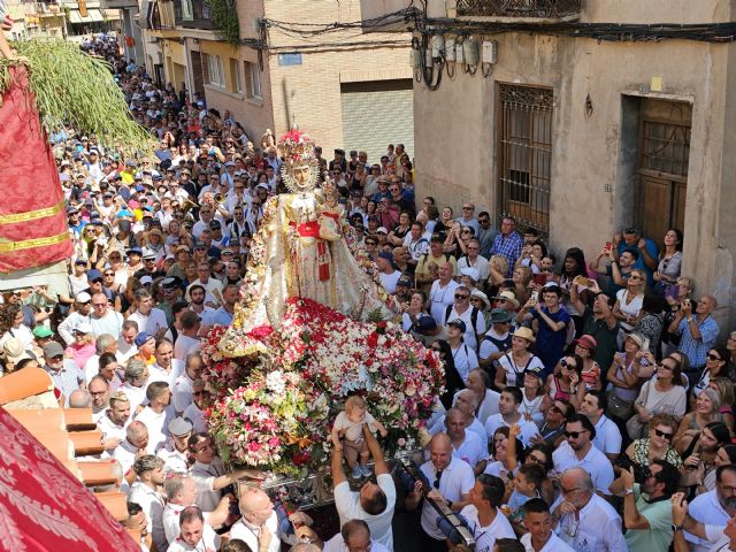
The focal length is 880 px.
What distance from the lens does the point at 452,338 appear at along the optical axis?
25.1 feet

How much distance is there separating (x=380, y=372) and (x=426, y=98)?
26.5 feet

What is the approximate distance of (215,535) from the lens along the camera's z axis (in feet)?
17.1

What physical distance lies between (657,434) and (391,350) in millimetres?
1926

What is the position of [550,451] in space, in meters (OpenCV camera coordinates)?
(1.16, 1.11, 5.57)

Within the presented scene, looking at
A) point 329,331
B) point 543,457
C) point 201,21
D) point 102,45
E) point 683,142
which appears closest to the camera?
point 543,457

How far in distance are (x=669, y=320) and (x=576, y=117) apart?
122 inches

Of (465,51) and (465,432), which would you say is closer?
(465,432)

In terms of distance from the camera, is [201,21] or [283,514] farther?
[201,21]

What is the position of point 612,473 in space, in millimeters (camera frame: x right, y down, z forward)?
(1578, 1273, 5672)

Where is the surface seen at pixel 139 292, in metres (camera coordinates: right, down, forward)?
(-2.30, 0.17, 8.84)

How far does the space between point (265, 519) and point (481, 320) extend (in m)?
3.59

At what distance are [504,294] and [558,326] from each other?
661mm

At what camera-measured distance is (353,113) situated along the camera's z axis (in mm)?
21016

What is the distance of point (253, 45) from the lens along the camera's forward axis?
20625mm

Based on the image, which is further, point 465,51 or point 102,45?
point 102,45

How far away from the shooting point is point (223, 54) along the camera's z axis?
24.7 m

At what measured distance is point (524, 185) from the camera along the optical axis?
11.4 metres

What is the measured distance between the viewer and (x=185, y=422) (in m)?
6.30

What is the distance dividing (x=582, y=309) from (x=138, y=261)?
5.30 meters

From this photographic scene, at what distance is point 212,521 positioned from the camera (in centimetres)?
552

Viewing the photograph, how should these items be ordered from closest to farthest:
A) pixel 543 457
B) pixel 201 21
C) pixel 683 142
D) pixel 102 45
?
pixel 543 457
pixel 683 142
pixel 201 21
pixel 102 45

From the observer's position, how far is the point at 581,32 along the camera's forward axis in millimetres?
9578
